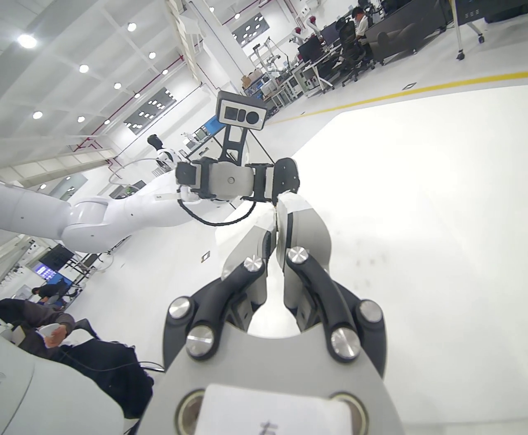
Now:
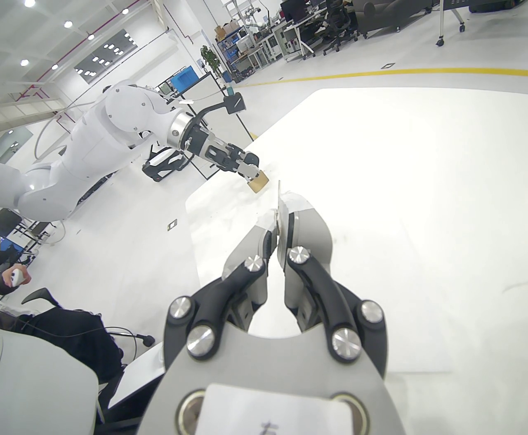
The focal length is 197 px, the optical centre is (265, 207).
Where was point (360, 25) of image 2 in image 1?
[375, 54]
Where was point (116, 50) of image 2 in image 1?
[159, 105]
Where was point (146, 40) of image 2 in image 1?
[183, 95]
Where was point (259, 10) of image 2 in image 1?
[279, 56]
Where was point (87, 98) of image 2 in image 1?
[134, 147]
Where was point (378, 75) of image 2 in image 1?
[400, 96]
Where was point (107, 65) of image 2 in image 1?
[151, 118]
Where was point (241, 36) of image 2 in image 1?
[264, 81]
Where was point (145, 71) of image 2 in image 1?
[184, 121]
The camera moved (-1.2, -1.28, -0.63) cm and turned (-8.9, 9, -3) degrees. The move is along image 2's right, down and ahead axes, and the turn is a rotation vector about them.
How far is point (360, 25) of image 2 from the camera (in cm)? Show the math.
In image 1: (375, 54)
Lens distortion: too large to triangulate
Depth: about 334.6 cm
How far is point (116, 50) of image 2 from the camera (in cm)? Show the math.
In image 1: (159, 105)
Lens distortion: too large to triangulate
Depth: about 478.2 cm
